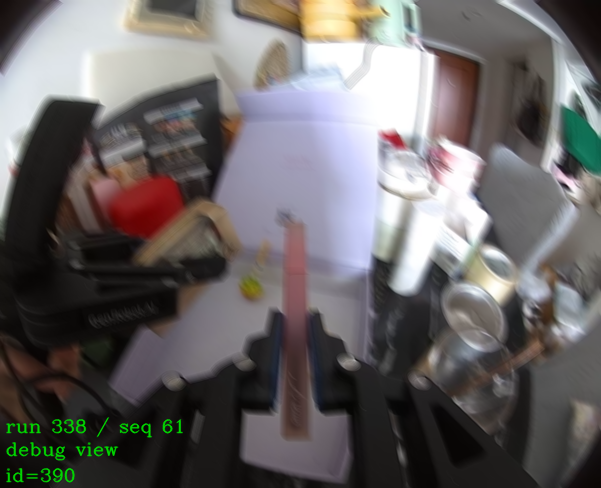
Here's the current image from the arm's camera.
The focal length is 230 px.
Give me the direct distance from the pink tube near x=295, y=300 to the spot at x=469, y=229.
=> 304 millimetres
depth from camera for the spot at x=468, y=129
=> 2335 millimetres
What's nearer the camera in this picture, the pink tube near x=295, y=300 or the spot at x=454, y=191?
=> the pink tube near x=295, y=300
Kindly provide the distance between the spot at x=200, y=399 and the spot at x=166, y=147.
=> 332 millimetres
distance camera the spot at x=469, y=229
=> 270 millimetres
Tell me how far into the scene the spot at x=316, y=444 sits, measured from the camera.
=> 163 millimetres
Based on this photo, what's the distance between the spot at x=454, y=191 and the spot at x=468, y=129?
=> 3575 millimetres
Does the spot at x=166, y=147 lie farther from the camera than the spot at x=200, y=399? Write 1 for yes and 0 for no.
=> 1
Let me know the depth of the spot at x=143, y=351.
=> 194 millimetres
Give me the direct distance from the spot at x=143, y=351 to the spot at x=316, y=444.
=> 198 millimetres
